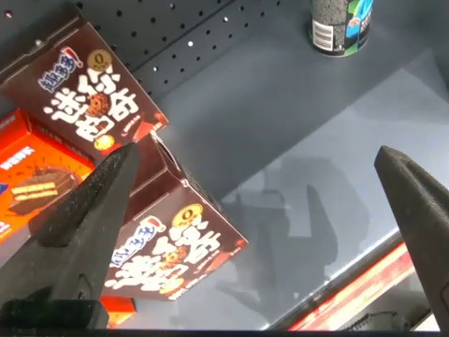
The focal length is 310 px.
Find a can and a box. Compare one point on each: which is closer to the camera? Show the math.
Can: pixel (341, 17), depth: about 30.2 cm
Box: pixel (59, 71), depth: about 26.1 cm
Depths: 26.1 < 30.2
Closer: box
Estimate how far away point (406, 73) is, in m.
0.321
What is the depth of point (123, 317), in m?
0.279
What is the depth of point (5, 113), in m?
0.310
